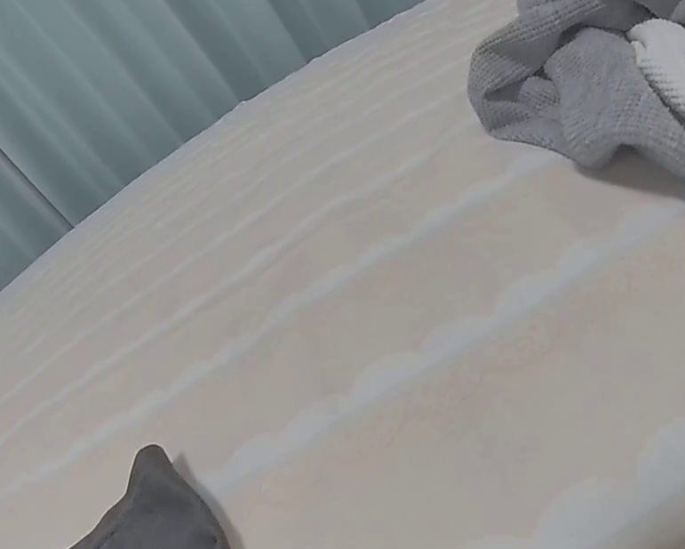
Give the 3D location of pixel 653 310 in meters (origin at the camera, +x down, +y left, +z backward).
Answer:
(0.006, -0.097, -0.134)

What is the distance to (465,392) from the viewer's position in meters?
0.14

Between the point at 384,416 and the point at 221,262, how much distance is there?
8.03 inches

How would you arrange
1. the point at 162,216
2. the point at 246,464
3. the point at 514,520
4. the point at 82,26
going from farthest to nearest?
1. the point at 82,26
2. the point at 162,216
3. the point at 246,464
4. the point at 514,520

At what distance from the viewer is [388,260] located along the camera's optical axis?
0.717ft

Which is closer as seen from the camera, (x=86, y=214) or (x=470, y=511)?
(x=470, y=511)

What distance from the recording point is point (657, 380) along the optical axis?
11.5 centimetres

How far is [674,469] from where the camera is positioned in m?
0.09

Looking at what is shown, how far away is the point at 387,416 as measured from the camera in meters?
0.15

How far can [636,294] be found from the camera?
0.466 ft

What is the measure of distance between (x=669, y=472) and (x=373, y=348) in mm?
108

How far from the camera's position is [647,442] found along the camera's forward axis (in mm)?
103

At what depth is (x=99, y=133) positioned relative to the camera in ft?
3.88

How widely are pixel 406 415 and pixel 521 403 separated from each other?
0.119ft

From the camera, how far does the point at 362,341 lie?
18.2 centimetres

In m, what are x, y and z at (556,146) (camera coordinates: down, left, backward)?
(-0.067, -0.106, -0.230)

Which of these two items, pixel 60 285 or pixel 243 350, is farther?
pixel 60 285

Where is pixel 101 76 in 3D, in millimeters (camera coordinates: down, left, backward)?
(-552, 599, -1122)

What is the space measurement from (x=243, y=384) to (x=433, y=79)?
0.34 metres

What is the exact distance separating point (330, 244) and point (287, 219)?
0.07 meters

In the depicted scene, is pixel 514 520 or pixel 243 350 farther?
pixel 243 350

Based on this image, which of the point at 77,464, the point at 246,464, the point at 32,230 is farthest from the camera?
the point at 32,230

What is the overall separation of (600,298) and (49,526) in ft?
0.86
